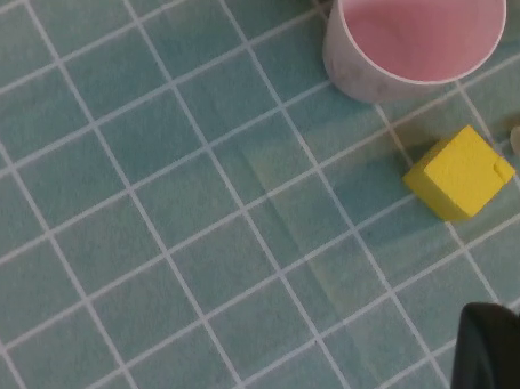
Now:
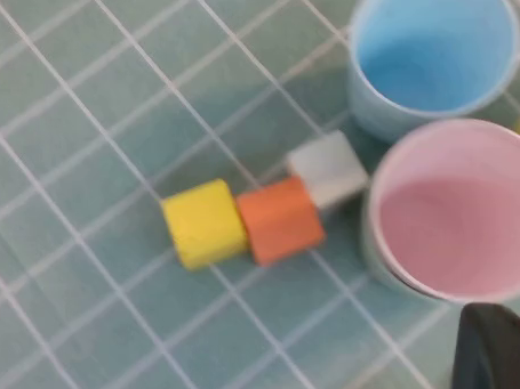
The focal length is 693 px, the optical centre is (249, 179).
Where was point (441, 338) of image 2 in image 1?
[503, 88]
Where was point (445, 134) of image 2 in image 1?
out of view
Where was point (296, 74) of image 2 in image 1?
out of view
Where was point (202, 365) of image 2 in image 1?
[281, 67]
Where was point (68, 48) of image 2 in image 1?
out of view
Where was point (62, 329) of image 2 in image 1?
[153, 6]
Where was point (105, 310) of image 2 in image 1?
out of view
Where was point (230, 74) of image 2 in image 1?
out of view
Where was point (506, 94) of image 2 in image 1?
out of view
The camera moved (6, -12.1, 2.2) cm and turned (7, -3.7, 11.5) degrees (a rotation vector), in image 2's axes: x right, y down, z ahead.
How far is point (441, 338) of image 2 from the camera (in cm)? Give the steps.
Match in image 1: (503, 88)
Lens distortion: small
With the camera's turn undone = (503, 88) rotated by (-7, 3.7, -11.5) degrees = (536, 118)
Parallax in y = 118 - 338 = -220 px
Pixels from centre = 118 - 179 = -61 px
Depth = (focal length × move down - pixels from centre × move ahead) / parallax = (693 × (-12.1) - (-61) × 2.2) / (-220) = (-8385.3 - (-134.2)) / (-220) = -8251.1 / (-220) = 37.5 cm
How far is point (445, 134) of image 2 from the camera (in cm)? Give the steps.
Match in image 1: out of view, so can't triangulate
Depth ≈ 30.2 cm
